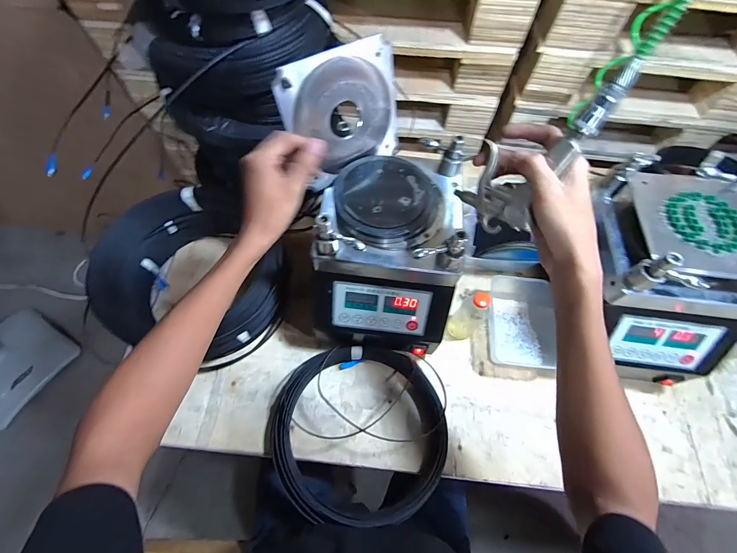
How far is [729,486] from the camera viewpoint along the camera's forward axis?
0.571m

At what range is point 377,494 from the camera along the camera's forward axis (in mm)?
685

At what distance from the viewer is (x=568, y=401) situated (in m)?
0.341

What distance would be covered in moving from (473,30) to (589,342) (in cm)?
73.8

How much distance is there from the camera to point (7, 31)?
1.190 meters

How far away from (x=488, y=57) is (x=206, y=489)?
1.649 m

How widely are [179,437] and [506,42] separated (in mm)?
1039

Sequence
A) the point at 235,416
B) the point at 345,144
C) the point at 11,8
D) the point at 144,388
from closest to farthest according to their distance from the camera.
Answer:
the point at 144,388, the point at 345,144, the point at 235,416, the point at 11,8

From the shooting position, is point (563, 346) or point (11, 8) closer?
point (563, 346)

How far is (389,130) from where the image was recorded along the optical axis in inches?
20.96

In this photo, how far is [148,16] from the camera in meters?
0.528

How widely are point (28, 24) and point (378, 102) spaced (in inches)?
62.47

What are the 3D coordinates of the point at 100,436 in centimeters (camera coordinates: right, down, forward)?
(-23.7, 14.1, 29.4)

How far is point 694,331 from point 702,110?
698mm

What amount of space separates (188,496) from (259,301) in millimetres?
1109

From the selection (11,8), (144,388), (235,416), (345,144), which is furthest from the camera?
(11,8)

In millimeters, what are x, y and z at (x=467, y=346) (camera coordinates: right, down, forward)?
(197, 139, 661)

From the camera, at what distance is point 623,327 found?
516 millimetres

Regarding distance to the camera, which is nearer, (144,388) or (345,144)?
(144,388)

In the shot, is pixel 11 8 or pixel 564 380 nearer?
pixel 564 380

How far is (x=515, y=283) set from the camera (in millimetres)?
704

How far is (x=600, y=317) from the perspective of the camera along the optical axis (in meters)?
0.310

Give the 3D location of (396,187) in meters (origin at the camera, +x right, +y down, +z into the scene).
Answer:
(0.041, -0.132, 0.492)
